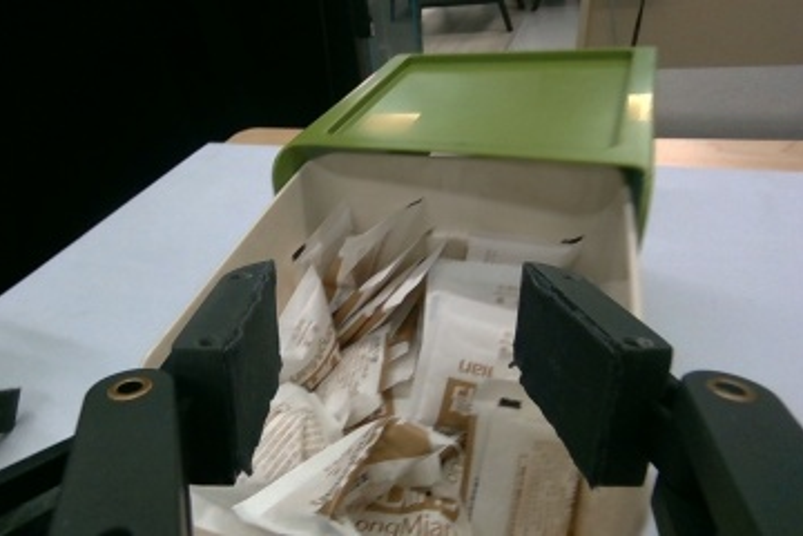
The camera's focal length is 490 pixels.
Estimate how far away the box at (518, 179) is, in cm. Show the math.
Real size ≈ 13.9 cm
Edge pixels: (275, 175), (650, 182)
Apparent size = √((650 − 275)² + (182 − 175)²) = 375 px
Distance from the camera = focal length × real size / apparent size = 490 × 13.9 / 375 = 18.2 cm
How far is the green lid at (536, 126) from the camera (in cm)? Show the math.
Real size ≈ 13.5 cm
Edge pixels: (336, 104), (651, 139)
Apparent size = √((651 − 336)² + (139 − 104)²) = 317 px
Distance from the camera = focal length × real size / apparent size = 490 × 13.5 / 317 = 20.9 cm
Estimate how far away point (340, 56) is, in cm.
133.1
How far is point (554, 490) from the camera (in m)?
0.16
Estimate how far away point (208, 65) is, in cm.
112.8
